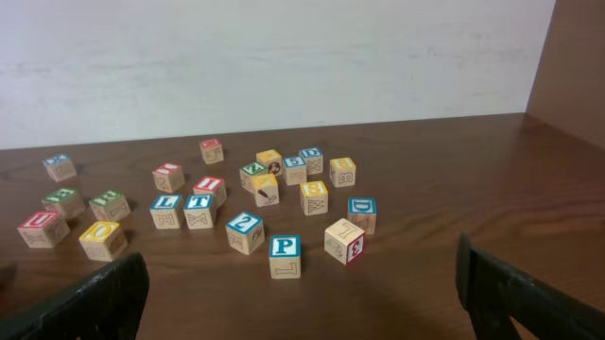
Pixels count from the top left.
If this photo were flipped left to right, which half would the red-faced cube at <43, 229> appear in, left or right?
Answer: right
If the camera pans right, does the yellow-faced cube at <104, 242> leave the frame earlier or later than whatever is at the centre right now?
Answer: earlier
Would you be wrong to say the red-faced cube at <43, 229> is in neither the centre nor the left of the picture?
Answer: yes
